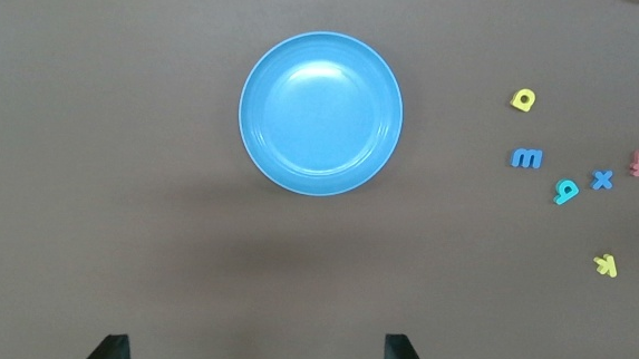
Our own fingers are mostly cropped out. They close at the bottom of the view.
Need to align with the blue plate @ (320, 100): what's my horizontal and vertical correction?
a. right: 5.3 cm; down: 12.8 cm b. left: 5.3 cm; up: 12.8 cm c. left: 5.3 cm; down: 12.8 cm d. right: 5.3 cm; up: 12.8 cm
d

Teleop check — nudging the hand 80 cm forward, would it still be short of the blue plate @ (320, 100)?
a. No b. Yes
a

